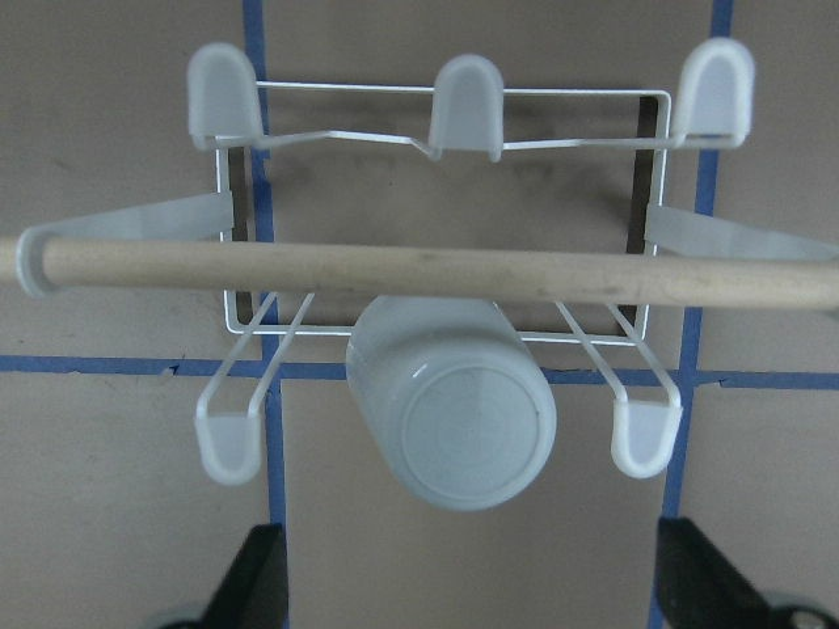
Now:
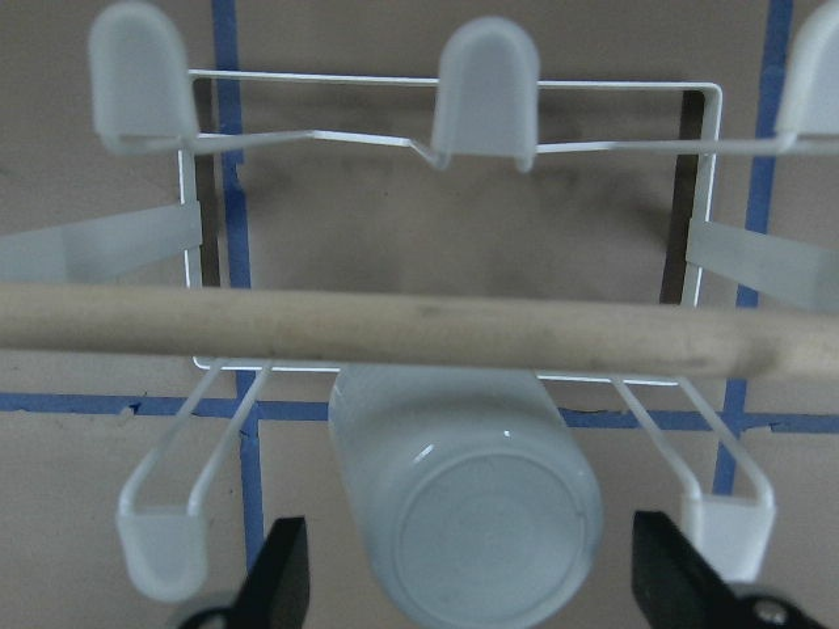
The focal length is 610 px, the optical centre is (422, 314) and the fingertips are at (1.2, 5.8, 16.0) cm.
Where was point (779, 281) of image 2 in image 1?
[707, 249]
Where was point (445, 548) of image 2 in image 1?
[439, 438]
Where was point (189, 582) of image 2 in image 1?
[247, 470]
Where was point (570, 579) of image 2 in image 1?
[532, 463]
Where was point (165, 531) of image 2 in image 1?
[231, 430]
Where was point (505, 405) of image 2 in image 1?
[482, 335]
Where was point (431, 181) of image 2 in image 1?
[429, 172]
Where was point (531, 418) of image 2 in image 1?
[501, 343]
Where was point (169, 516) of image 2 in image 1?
[234, 419]
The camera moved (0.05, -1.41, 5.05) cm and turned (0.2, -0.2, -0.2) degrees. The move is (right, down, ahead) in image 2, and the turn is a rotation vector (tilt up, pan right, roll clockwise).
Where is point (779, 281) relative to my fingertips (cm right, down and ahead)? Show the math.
Match in image 1: (707, 249)
Lens distortion: small
Corrected for the turn = (707, 249) rotated by (-0.2, 0.2, 0.2) degrees = (710, 252)
Disparity in x = 710 - 779 = -69 px
Pixels from centre = 710 - 422 = 288 px
Depth = (focal length * move right - pixels from centre * move ahead) / disparity = (610 * 0.05 - 288 * 5.05) / (-69) = (30.5 - 1454.4) / (-69) = -1423.9 / (-69) = 20.6 cm
Right of the camera = (x - centre x) * depth / focal length = (779 - 422) * 20.6 / 610 = 12.1 cm
Down from the camera = (y - centre y) * depth / focal length = (281 - 314) * 20.6 / 610 = -1.1 cm
Offset = (right, down, depth) - fingertips = (12.1, -1.1, 20.6) - (1.2, 5.8, 16.0) = (10.9, -6.9, 4.6) cm
If I closed now, would that point be between the fingertips? no
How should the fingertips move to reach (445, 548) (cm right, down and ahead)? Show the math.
Match in image 1: (439, 438)
Lens distortion: small
Corrected for the turn = (439, 438) rotated by (-0.2, 0.2, 0.2) degrees = (441, 440)
Disparity in y = 440 - 548 = -108 px
Pixels from centre = 440 - 314 = 126 px
Depth = (focal length * move down - pixels from centre * move ahead) / disparity = (610 * (-1.41) - 126 * 5.05) / (-108) = (-860.1 - 636.3) / (-108) = -1496.4 / (-108) = 13.9 cm
Right of the camera = (x - centre x) * depth / focal length = (445 - 422) * 13.9 / 610 = 0.5 cm
Down from the camera = (y - centre y) * depth / focal length = (548 - 314) * 13.9 / 610 = 5.3 cm
Offset = (right, down, depth) - fingertips = (0.5, 5.3, 13.9) - (1.2, 5.8, 16.0) = (-0.7, -0.5, -2.1) cm
If I closed now, would that point be between the fingertips? yes
